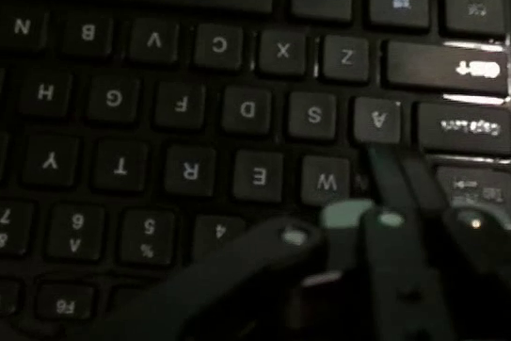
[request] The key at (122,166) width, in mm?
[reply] About 14 mm.
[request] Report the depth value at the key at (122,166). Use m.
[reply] The depth is 0.190 m.
